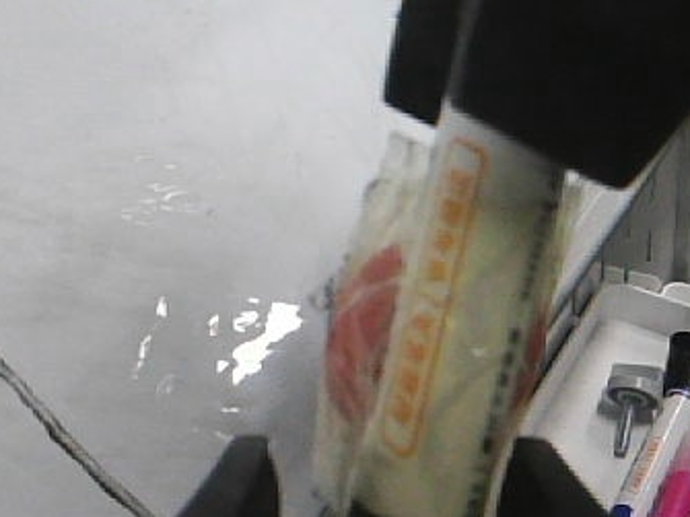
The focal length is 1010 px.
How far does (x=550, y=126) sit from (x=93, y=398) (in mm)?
147

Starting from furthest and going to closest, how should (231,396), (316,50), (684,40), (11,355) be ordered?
1. (316,50)
2. (231,396)
3. (11,355)
4. (684,40)

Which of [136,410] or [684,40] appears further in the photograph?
[136,410]

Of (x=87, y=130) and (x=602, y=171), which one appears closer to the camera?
(x=602, y=171)

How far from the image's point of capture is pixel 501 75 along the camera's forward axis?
0.307 ft

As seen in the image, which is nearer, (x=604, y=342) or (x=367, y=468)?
(x=367, y=468)

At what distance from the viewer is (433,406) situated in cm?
10.6

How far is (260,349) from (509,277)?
0.484 feet

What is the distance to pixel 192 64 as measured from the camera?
0.267 metres

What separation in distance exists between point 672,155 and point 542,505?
52.4cm

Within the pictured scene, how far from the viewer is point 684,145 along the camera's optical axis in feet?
1.931

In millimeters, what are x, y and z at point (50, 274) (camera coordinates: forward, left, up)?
(223, 63, -3)

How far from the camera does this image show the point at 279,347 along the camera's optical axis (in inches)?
9.73

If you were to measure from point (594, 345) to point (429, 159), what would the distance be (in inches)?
16.79

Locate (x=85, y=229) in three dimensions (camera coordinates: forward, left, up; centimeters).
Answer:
(23.2, 5.8, 0.7)

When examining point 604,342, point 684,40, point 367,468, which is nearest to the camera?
point 684,40

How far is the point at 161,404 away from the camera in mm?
225

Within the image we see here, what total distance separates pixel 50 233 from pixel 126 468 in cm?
5.4

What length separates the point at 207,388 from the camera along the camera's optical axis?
23.3 cm

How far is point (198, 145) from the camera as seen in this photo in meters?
0.258

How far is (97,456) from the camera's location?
21.3cm

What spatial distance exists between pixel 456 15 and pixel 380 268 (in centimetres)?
3.0

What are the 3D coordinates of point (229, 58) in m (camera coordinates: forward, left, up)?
(0.276, 0.031, 0.054)
